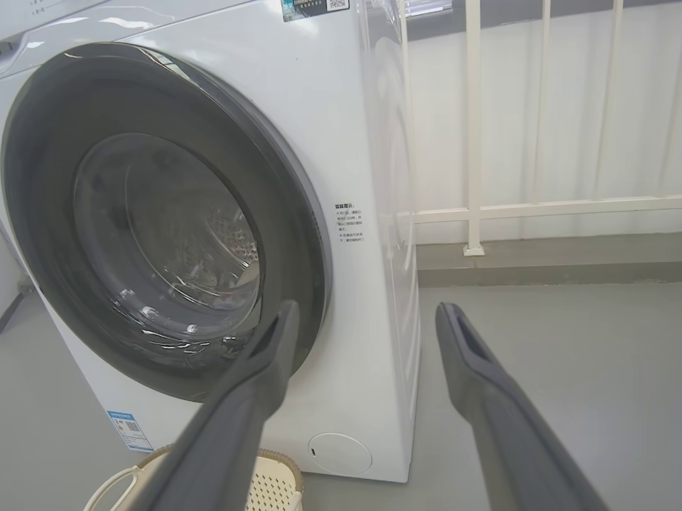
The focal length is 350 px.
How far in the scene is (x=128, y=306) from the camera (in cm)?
55.3

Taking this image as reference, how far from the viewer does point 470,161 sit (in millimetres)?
1069

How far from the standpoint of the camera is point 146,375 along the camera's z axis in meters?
0.543

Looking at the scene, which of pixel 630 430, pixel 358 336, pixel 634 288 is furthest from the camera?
pixel 634 288

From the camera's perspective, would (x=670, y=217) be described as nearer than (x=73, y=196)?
No

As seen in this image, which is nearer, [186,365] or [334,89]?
[334,89]

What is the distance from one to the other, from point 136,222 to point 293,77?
34.9cm

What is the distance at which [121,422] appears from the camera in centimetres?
68.2

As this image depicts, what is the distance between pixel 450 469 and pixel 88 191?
2.330ft

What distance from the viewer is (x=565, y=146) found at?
1021 mm

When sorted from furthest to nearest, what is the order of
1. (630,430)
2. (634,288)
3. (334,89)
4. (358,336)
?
1. (634,288)
2. (630,430)
3. (358,336)
4. (334,89)

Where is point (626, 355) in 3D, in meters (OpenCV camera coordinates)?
(0.651, 0.229, 0.750)

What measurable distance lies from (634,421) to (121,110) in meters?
0.932

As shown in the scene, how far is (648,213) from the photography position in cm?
108.1

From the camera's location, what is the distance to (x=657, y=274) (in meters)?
0.969

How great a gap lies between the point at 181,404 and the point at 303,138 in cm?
50.2

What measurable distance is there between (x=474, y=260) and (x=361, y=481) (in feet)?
2.571

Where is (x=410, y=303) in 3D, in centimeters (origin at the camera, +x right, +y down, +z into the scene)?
(13.0, 9.0, 64.6)

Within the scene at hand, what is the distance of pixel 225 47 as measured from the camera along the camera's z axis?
359mm

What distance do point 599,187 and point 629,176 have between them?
0.089 m

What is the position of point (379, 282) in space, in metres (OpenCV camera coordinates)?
(0.046, 0.034, 0.418)

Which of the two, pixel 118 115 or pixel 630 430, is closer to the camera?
pixel 118 115

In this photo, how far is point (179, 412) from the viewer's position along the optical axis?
61.6 cm
